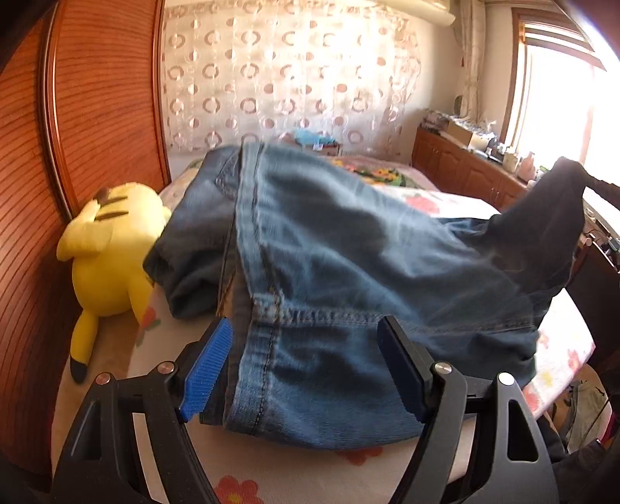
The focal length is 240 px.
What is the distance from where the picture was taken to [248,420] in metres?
0.098

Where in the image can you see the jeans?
[349,279]

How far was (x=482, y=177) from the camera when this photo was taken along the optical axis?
4.053 ft

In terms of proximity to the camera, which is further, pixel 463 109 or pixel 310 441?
pixel 463 109

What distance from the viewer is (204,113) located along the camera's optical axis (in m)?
1.557

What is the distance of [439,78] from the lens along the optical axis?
57.76 inches

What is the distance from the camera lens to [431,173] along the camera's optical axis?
5.832 ft

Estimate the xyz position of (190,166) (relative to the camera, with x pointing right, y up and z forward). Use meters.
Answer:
(-0.595, 0.504, 1.103)

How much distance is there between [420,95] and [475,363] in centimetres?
234.9

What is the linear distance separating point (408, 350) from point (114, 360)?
0.484 meters

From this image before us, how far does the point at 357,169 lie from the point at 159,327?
127.9cm

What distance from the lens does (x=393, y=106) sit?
1.655m

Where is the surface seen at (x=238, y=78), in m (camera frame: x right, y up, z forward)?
(-0.499, 1.426, 1.412)

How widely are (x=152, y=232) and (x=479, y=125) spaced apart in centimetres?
231.4

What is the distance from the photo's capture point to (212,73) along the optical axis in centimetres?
134.5

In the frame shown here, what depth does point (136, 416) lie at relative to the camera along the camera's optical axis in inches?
4.51

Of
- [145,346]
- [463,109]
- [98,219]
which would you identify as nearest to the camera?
[145,346]
